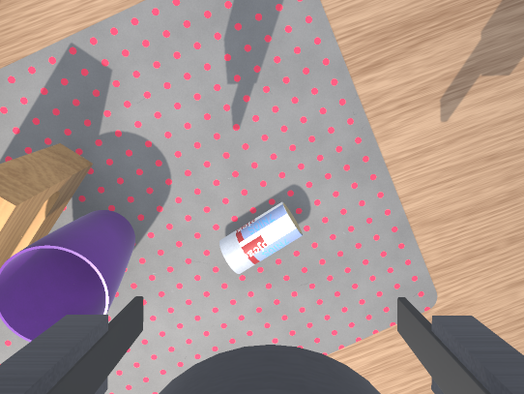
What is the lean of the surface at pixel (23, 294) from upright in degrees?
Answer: 5°
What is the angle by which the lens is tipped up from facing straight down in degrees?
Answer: 17°
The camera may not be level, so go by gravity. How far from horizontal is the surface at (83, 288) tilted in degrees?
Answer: 84°
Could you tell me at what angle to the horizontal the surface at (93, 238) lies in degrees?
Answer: 85°
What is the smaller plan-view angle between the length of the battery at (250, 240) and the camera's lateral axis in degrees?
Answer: 32°
